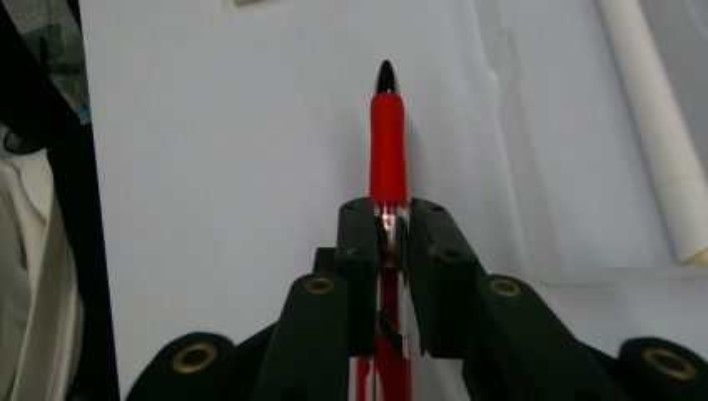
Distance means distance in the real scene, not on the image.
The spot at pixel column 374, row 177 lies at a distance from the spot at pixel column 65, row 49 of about 1437 millimetres.
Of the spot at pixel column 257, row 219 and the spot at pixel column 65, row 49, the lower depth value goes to the spot at pixel column 257, row 219.
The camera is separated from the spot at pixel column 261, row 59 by 169 millimetres.
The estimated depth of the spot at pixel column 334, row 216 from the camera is 136 millimetres.
